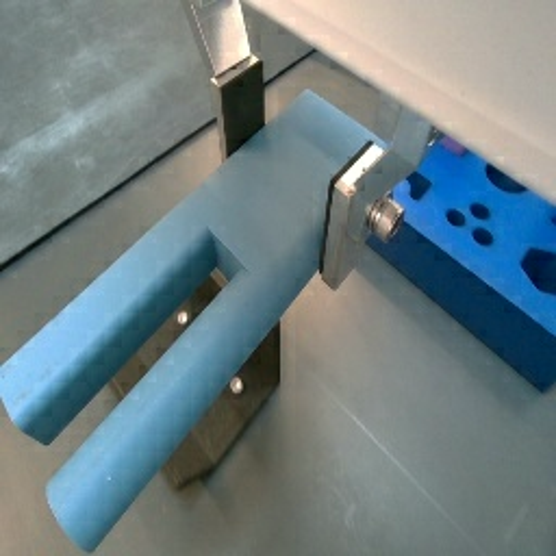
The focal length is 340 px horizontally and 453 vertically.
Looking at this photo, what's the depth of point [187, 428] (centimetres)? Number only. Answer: 10.9
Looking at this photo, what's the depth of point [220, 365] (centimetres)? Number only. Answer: 11.2
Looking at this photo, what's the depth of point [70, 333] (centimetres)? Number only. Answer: 11.1
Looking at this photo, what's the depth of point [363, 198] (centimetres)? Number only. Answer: 10.9
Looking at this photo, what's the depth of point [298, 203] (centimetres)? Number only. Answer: 13.3
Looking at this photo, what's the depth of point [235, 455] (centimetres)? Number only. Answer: 27.2
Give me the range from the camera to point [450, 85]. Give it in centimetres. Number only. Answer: 6.5
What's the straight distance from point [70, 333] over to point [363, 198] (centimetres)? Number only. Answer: 10.2
